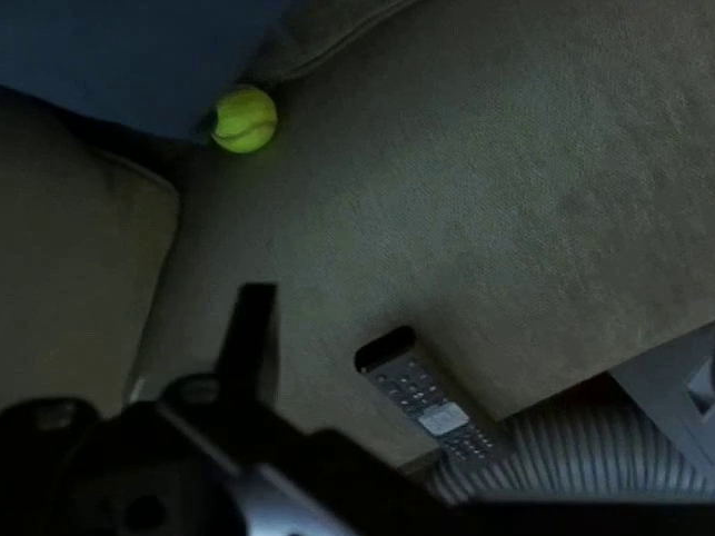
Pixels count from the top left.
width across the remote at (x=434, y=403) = 0.046 m
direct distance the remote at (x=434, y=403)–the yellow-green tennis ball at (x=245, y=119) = 0.289 m
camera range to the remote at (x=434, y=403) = 0.622 m
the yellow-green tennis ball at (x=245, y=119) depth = 0.709 m
